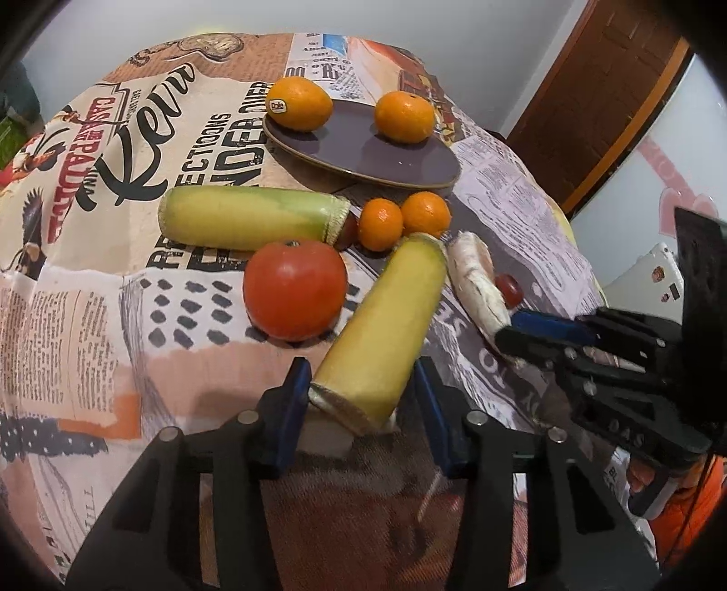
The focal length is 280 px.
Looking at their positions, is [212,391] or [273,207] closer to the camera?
[212,391]

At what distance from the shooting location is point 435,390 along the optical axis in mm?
92

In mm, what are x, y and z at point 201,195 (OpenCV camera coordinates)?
(-91, -55, 130)

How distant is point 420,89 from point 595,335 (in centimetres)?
45.7

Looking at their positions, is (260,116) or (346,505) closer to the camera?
(346,505)

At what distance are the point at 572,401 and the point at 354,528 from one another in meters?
0.106

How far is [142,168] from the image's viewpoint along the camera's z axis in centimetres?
16.3

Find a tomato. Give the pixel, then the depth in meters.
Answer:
[293, 289], 0.111 meters

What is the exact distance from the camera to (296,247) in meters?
0.119

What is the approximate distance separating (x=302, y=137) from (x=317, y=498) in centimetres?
26.5

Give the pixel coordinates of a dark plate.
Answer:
(364, 153)

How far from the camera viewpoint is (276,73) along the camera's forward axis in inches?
12.49

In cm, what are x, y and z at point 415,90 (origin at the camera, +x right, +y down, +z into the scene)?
(8.7, -33.8, 37.2)

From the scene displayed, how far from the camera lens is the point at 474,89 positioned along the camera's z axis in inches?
54.76

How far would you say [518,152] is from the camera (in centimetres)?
174.0

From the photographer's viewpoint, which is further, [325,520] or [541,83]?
[541,83]

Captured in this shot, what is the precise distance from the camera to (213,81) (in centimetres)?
25.9

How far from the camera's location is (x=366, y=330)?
4.55 inches

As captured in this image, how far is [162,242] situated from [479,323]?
0.209 meters
